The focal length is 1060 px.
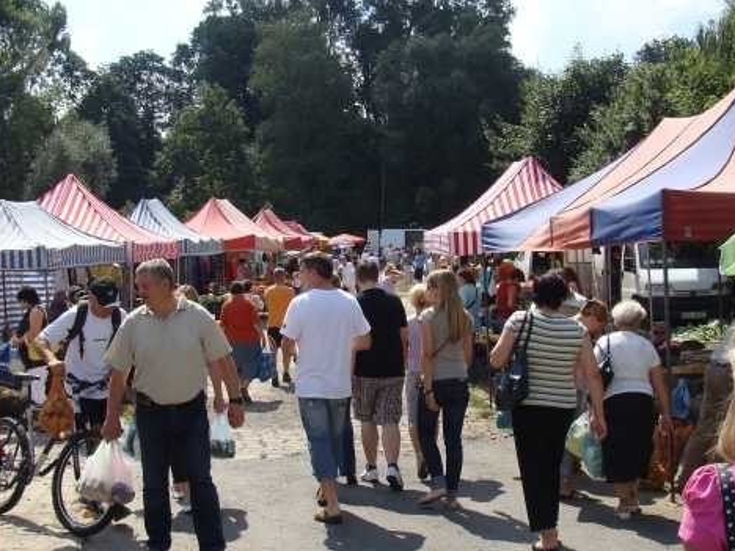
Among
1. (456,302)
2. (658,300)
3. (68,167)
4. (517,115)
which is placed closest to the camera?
(456,302)

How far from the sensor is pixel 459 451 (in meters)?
7.98

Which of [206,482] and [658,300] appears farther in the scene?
[658,300]

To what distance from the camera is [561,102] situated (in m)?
34.6

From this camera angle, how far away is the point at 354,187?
205 ft

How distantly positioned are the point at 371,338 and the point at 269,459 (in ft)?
7.70

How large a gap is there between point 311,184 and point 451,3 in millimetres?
15732

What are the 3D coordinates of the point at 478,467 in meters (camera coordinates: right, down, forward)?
(0.99, 1.72, 9.58)

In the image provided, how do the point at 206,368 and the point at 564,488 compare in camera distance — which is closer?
the point at 206,368

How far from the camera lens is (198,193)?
57026 mm

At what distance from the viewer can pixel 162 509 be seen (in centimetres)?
646

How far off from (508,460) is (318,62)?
51.4m

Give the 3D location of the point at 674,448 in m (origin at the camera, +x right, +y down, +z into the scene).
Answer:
(2.41, 1.35, 8.38)

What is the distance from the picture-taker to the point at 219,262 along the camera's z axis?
3623 centimetres

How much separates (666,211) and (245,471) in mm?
4283

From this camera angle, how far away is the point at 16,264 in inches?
565

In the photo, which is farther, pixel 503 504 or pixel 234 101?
pixel 234 101

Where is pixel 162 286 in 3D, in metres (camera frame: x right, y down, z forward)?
(-1.20, 0.06, 6.25)

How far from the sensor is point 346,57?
6848 centimetres

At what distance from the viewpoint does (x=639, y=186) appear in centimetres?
956

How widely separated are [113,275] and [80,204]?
3.21 m

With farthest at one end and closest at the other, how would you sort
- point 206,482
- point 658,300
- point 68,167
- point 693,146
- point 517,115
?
1. point 517,115
2. point 68,167
3. point 658,300
4. point 693,146
5. point 206,482

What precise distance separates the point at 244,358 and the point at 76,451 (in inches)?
246
